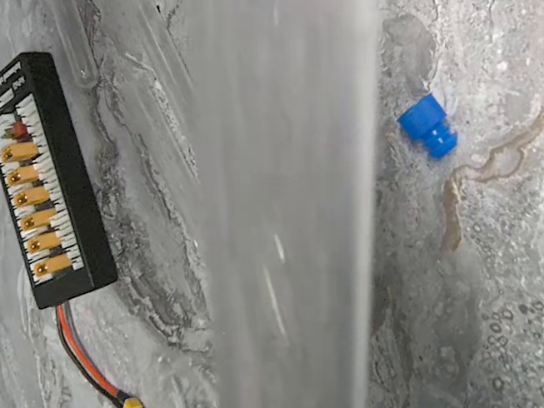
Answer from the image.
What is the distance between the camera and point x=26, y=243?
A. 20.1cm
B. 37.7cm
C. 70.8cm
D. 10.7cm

B.

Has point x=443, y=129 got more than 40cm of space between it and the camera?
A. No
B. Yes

A.

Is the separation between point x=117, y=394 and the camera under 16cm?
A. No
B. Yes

A.

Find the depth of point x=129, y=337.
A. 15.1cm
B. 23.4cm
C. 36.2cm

C.

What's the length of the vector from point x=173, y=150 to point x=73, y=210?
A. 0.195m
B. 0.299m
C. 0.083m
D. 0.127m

C.

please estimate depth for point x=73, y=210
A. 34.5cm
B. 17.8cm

A.

